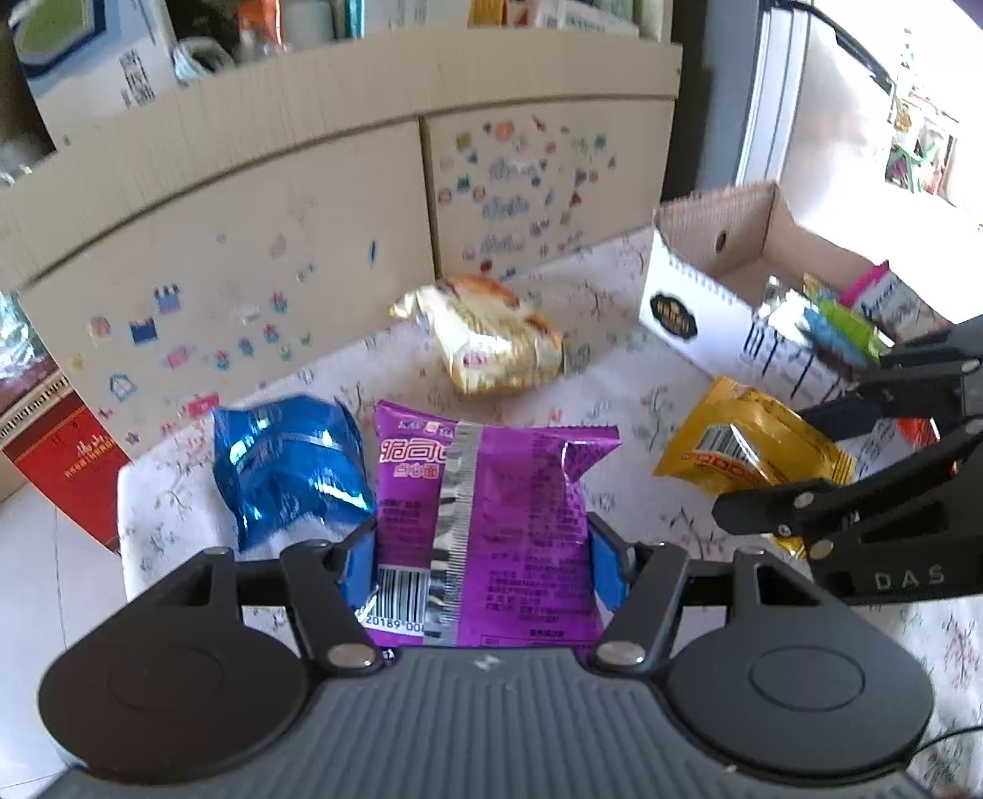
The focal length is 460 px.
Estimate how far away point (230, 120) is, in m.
0.174
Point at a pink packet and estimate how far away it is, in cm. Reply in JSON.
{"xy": [516, 575], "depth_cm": 11.6}
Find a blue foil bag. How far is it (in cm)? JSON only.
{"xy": [288, 459], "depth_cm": 19.0}
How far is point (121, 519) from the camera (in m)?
0.226
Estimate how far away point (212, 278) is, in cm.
22.5
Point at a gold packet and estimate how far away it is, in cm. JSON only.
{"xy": [496, 342], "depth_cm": 25.0}
